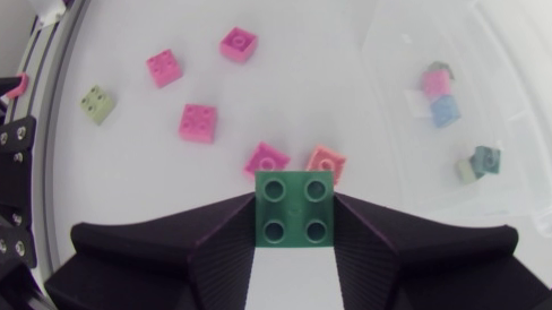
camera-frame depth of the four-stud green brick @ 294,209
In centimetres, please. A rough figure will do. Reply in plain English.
Looks like 10cm.

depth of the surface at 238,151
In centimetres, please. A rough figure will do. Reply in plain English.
Looks like 25cm.

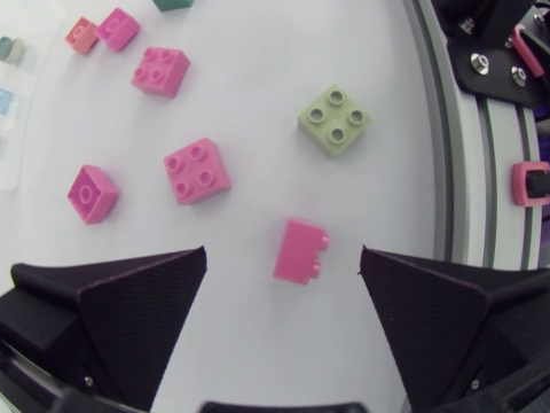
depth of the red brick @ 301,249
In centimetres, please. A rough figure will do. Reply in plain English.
Looks like 13cm.

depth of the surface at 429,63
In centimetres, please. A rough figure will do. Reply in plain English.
Looks like 14cm.

